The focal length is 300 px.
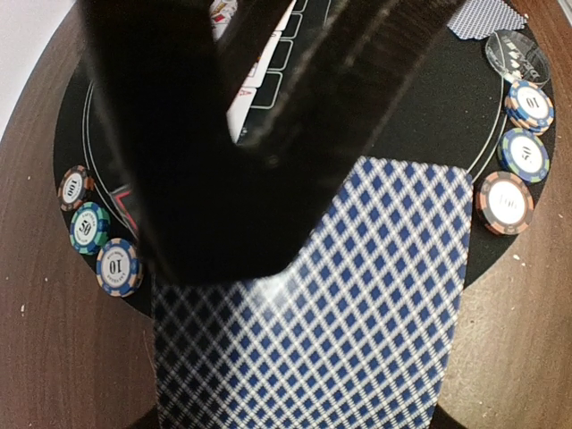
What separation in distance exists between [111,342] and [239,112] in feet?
0.64

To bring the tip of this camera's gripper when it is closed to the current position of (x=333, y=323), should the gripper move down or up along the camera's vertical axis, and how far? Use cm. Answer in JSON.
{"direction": "up", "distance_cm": 3.3}

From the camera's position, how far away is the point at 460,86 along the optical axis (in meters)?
0.18

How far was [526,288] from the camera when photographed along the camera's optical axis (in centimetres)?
14.7

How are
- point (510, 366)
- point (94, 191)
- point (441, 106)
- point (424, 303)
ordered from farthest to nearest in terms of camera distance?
point (94, 191)
point (441, 106)
point (510, 366)
point (424, 303)

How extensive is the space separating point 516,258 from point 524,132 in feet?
0.28

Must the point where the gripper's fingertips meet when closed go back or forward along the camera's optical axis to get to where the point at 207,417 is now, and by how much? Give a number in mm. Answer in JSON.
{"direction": "back", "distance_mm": 35}

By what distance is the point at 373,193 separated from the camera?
5.7 centimetres

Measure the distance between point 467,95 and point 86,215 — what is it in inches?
11.66

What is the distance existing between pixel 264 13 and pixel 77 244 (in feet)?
0.69

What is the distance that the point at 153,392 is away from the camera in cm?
17.0

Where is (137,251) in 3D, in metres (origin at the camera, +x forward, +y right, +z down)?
(0.182, -0.105, 0.019)

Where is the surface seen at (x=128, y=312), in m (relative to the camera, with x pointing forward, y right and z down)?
(0.185, -0.117, 0.063)

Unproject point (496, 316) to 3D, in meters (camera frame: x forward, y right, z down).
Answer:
(0.148, 0.123, 0.056)

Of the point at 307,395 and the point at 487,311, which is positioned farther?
the point at 487,311

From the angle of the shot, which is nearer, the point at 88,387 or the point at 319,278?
the point at 319,278

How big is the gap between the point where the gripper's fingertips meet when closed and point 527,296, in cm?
15.6

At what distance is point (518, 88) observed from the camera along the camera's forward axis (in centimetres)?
16.2

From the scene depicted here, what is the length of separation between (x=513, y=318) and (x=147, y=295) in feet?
0.78

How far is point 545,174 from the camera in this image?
0.15m

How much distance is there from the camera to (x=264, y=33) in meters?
0.07

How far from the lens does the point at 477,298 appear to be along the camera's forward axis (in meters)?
0.15

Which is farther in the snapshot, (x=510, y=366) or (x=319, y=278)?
(x=510, y=366)

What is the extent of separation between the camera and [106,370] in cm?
17.9

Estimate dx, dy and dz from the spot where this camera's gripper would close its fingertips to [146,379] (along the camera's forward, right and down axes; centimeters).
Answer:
(8.0, -10.4, 5.5)

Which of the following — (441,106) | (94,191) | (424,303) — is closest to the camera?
(424,303)

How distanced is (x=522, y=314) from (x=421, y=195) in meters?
0.16
